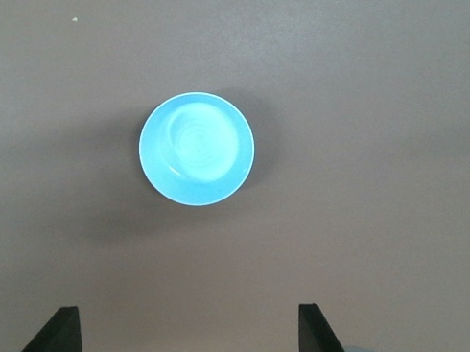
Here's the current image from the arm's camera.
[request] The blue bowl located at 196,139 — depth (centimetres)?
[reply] Around 42.6 cm.
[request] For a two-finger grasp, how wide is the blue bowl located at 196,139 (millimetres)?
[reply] Around 123 mm.
